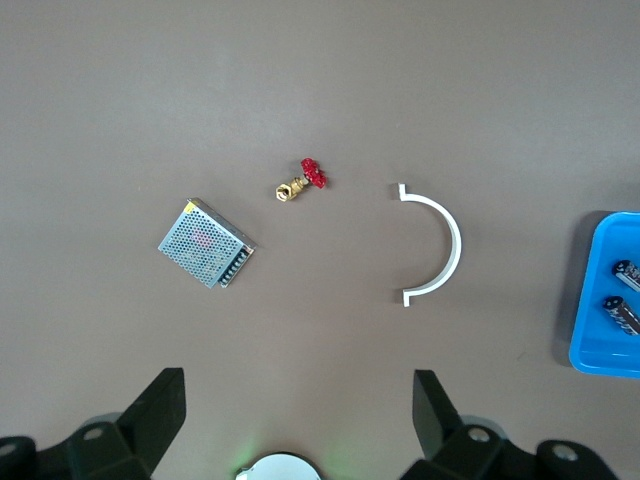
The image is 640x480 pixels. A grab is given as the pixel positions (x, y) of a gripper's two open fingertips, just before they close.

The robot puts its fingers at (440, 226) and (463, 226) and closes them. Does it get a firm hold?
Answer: Yes

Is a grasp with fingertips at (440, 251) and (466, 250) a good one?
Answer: Yes

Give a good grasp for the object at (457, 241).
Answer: [[444, 242], [464, 240]]

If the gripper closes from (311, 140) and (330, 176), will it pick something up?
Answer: No

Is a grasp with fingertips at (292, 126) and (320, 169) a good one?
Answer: No

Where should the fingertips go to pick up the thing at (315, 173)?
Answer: [[303, 179], [325, 166]]

